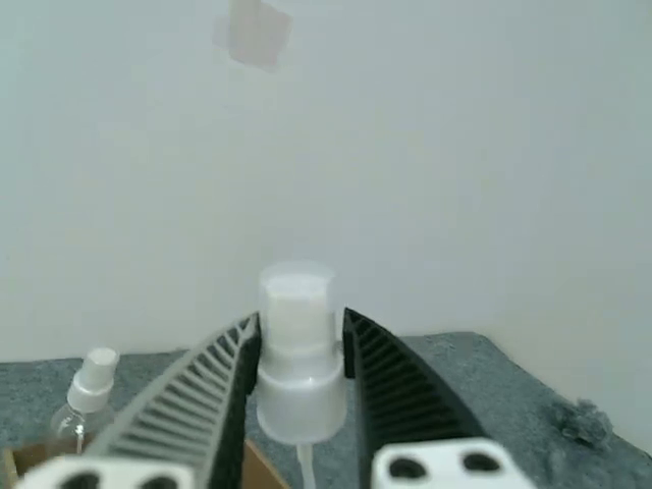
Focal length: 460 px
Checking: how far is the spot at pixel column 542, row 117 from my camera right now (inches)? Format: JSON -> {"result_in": 27.9}
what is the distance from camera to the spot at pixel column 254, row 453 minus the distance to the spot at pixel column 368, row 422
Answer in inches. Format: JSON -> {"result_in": 10.7}
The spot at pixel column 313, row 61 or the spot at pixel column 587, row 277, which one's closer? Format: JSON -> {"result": "spot at pixel column 313, row 61"}
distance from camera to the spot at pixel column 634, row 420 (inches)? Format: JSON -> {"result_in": 24.7}
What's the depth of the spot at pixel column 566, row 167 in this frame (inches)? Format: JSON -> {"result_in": 29.4}
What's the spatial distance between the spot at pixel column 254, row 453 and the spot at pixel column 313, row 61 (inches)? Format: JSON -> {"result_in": 15.1}
